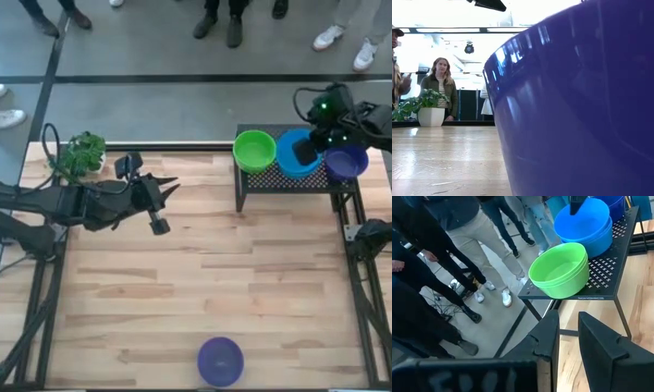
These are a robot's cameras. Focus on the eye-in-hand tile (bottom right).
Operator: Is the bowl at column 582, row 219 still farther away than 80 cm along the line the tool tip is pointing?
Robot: No.
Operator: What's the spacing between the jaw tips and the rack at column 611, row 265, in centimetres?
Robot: 30.2 cm.
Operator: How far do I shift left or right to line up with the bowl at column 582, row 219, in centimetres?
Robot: Right by 6.0 cm.
